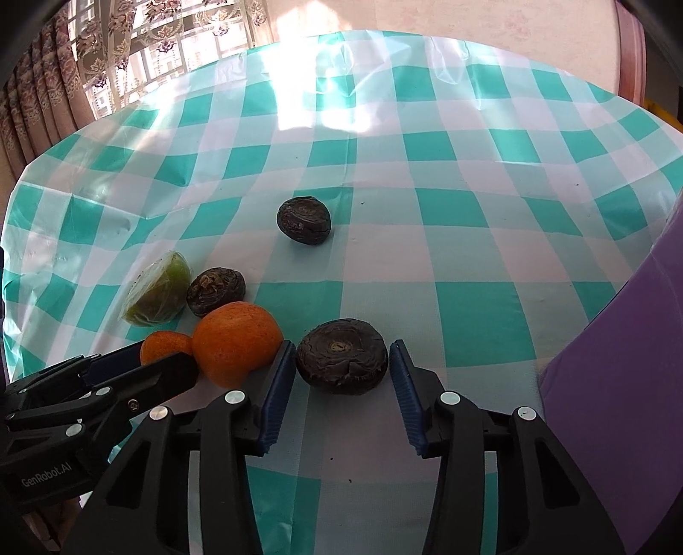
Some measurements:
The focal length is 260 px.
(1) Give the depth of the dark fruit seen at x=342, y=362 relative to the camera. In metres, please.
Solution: About 0.102 m.
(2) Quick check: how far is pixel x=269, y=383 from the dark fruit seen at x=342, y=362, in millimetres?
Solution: About 31 mm.
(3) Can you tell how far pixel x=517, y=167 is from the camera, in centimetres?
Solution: About 23.0 cm.
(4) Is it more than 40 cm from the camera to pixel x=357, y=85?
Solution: No.
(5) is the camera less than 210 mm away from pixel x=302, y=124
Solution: No.
